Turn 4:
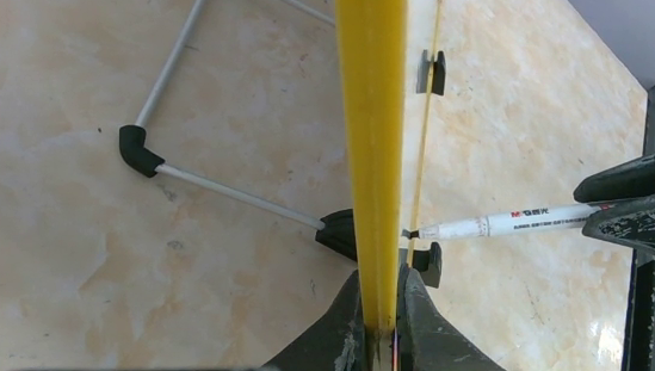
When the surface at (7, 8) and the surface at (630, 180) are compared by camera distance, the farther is the surface at (7, 8).
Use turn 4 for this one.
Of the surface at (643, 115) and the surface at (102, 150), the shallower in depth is the surface at (102, 150).
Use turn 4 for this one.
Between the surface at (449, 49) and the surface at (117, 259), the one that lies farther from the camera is the surface at (449, 49).
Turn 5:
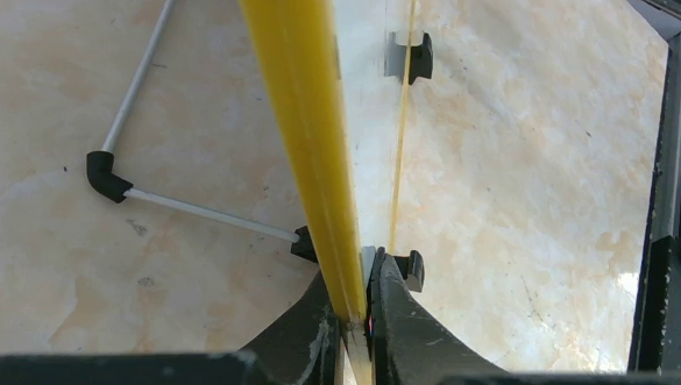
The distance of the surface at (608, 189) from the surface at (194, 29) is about 35 centimetres.
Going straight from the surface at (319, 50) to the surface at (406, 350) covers 5 centimetres.
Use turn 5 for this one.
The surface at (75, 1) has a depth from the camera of 26 centimetres.
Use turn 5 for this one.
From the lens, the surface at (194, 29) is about 29 centimetres away.
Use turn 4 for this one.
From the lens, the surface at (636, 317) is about 40 centimetres away.
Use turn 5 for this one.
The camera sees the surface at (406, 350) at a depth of 8 centimetres.
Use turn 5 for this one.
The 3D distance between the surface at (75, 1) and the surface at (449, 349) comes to 26 centimetres.
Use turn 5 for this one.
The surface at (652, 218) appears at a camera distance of 44 centimetres.
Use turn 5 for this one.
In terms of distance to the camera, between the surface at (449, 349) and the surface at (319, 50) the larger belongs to the surface at (449, 349).
